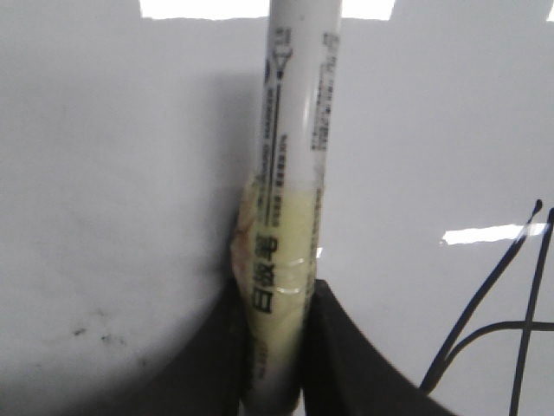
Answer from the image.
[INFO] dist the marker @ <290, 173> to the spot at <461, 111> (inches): 3
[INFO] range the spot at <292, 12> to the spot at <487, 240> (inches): 4
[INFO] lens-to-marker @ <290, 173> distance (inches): 4
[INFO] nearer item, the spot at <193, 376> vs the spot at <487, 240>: spot at <193, 376>
